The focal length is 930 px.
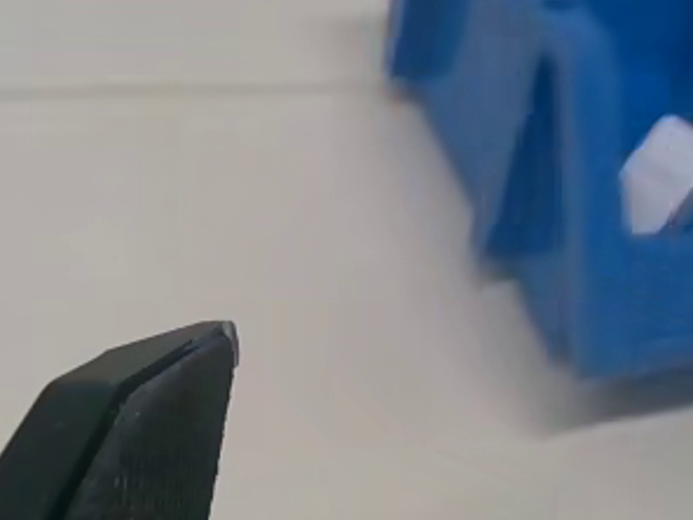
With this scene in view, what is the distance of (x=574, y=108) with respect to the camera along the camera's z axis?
18.3 centimetres

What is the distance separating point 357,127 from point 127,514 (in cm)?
24.3

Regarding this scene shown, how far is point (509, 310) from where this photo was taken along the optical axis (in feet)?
0.814

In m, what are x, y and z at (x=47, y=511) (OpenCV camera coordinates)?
(-0.020, 0.017, 0.066)

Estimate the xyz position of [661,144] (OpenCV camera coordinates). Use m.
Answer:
(0.095, -0.035, 0.268)

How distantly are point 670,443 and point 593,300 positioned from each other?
5.6cm

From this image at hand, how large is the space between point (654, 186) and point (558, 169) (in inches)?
3.17

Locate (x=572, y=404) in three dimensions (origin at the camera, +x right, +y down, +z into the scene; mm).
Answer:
(56, 36, 225)

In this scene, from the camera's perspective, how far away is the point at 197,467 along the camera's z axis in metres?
0.093

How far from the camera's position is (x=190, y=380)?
0.303 feet

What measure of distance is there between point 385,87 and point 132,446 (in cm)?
26.5

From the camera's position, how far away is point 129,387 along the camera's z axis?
81 mm

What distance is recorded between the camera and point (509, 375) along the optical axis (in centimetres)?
23.0

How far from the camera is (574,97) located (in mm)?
183

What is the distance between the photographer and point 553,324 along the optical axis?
216 millimetres

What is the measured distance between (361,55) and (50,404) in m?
0.280

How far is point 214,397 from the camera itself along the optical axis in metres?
0.099

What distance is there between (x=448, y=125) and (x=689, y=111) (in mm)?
101
